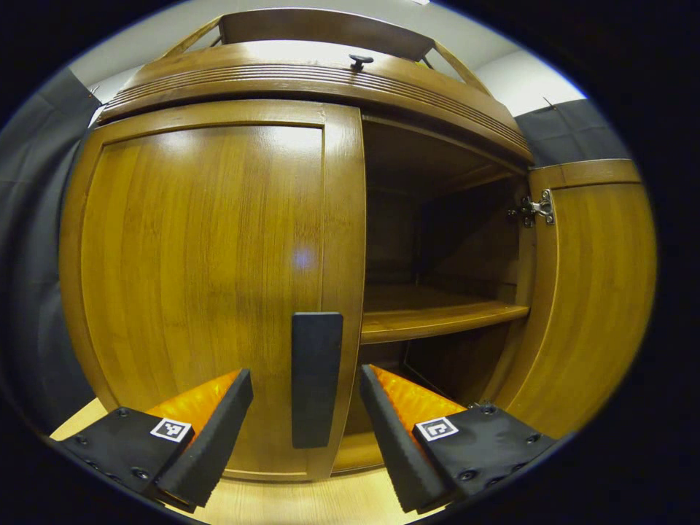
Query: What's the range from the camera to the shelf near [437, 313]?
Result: 25.3 centimetres
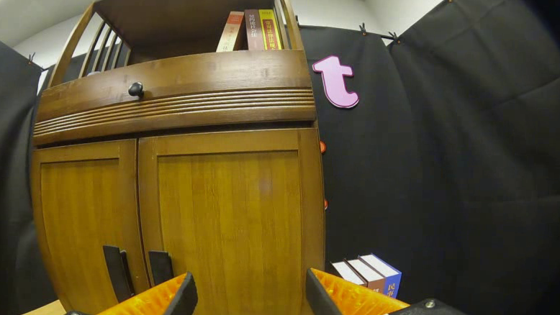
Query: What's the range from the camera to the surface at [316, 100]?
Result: 75.3 centimetres
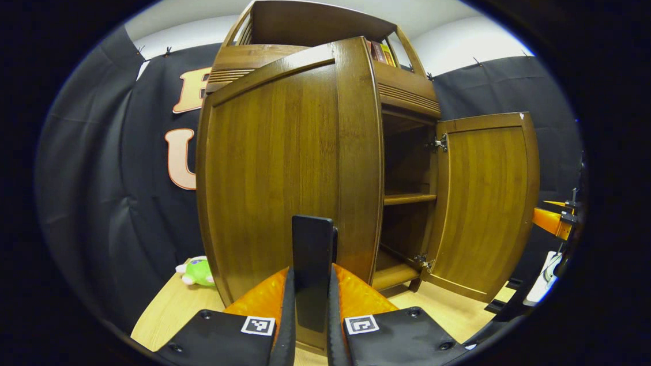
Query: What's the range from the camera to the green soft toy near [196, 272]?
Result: 43.2 centimetres
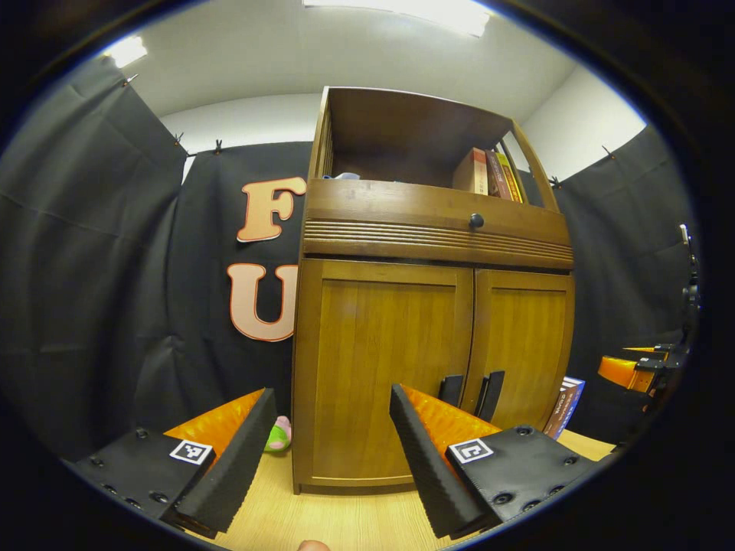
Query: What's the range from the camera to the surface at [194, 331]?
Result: 74.7 centimetres
